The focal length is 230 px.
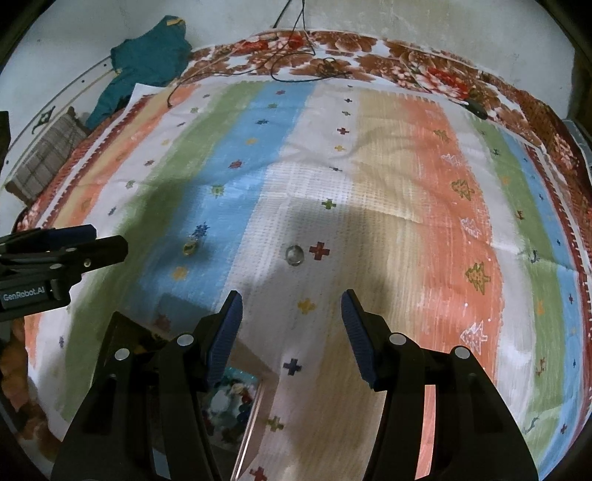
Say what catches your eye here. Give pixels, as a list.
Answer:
- silver ring (294, 255)

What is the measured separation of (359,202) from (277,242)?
10.3 centimetres

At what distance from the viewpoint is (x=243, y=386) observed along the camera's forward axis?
0.527ft

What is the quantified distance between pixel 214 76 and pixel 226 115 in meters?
0.309

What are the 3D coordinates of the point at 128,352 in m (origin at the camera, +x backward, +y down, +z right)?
(-0.060, 0.042, -0.063)

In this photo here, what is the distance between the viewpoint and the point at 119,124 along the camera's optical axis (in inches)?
18.57

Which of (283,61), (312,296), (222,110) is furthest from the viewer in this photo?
(283,61)

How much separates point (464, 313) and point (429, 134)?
1.015 feet

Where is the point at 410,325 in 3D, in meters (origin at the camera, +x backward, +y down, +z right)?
(-0.181, 0.078, 0.106)

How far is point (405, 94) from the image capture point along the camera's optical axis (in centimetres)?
41.0

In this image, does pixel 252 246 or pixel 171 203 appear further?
pixel 171 203

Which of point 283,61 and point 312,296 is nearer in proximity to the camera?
point 312,296

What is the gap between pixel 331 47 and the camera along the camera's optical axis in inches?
21.26

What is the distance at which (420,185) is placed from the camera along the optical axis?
25.9cm

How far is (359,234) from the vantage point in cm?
23.2

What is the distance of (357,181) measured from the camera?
26.4cm

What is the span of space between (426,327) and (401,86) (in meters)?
0.558

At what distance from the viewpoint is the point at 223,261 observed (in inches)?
9.05
